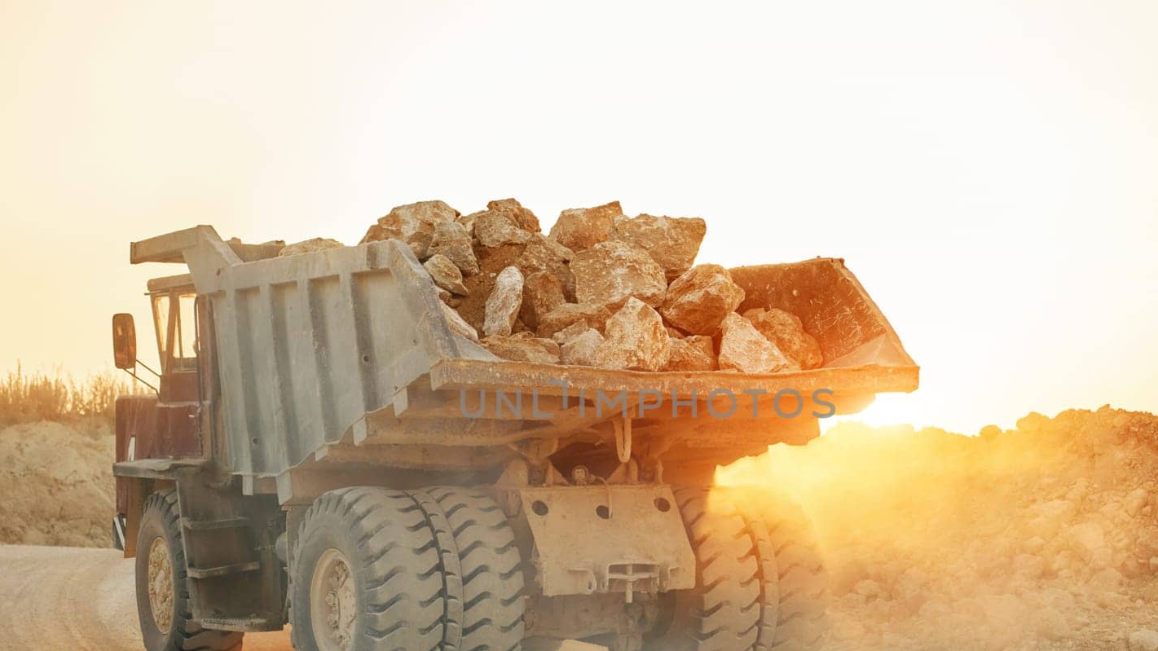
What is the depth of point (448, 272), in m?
7.965
